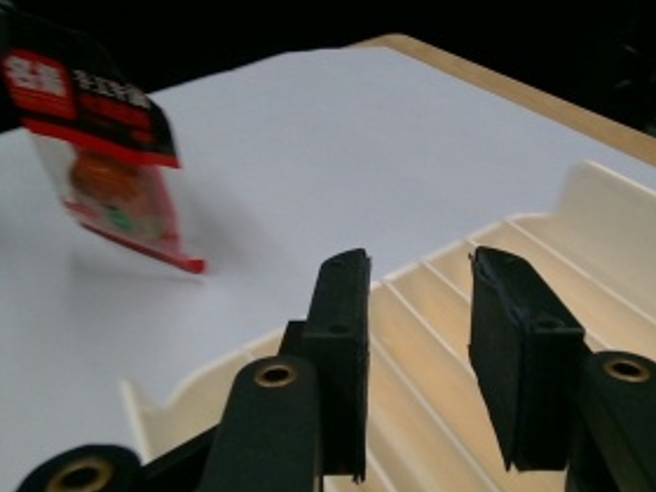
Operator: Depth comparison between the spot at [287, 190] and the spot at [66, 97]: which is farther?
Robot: spot at [287, 190]
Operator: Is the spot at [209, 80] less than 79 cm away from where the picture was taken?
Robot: yes
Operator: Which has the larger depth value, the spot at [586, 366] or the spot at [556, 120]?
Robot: spot at [556, 120]
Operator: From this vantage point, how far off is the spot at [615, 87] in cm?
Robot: 155
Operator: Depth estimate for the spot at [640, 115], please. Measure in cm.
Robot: 165
